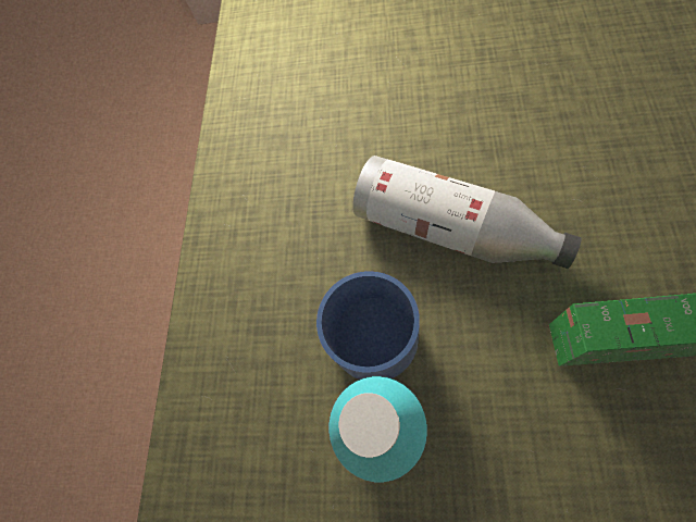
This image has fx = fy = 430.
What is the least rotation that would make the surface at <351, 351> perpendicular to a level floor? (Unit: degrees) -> approximately 90 degrees
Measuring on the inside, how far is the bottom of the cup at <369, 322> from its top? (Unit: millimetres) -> approximately 60 millimeters
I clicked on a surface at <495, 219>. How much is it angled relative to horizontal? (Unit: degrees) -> approximately 15 degrees
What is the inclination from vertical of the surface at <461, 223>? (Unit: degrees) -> approximately 52 degrees
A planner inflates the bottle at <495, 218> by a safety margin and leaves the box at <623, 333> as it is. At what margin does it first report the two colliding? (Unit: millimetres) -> approximately 42 millimeters
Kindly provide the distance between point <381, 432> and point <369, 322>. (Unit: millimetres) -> approximately 198 millimeters
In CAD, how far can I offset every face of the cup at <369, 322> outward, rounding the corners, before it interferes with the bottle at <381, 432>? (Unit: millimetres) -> approximately 12 millimeters
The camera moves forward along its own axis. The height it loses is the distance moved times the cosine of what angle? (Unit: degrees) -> approximately 24 degrees
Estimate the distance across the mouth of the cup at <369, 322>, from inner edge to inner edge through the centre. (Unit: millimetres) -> approximately 76 millimeters
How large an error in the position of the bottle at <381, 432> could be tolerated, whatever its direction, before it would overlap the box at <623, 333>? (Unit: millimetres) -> approximately 129 millimeters
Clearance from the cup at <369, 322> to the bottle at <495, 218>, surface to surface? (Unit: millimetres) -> approximately 60 millimeters
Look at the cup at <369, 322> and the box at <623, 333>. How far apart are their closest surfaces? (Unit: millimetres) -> approximately 117 millimeters
